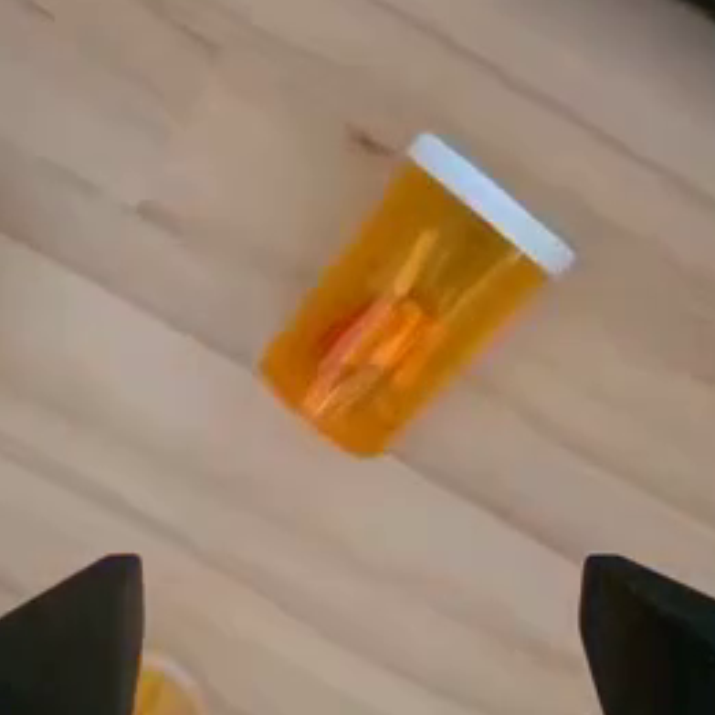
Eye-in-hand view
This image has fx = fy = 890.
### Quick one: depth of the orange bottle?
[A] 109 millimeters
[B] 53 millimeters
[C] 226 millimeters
[C] 226 millimeters

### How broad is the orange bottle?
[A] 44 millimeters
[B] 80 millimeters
[A] 44 millimeters

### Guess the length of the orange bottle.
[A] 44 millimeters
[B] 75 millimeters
[B] 75 millimeters

